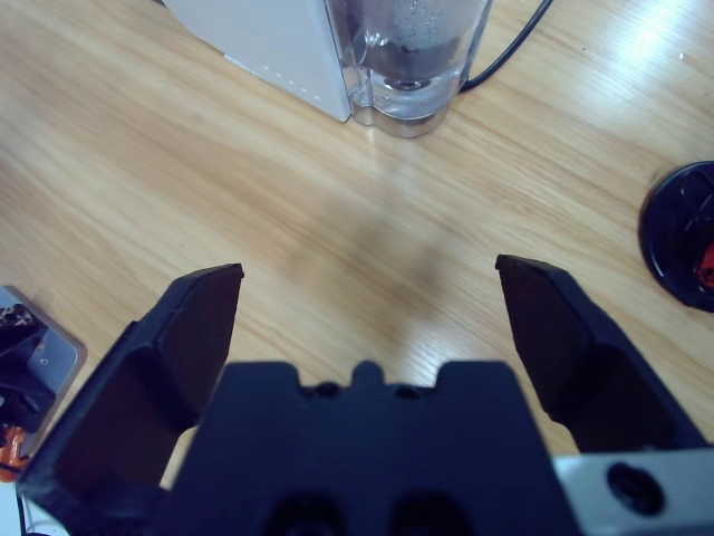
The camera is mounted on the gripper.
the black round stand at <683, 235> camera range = 9 inches
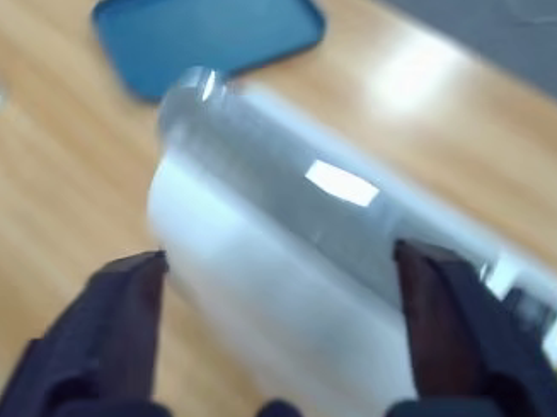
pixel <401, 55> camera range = 23 inches
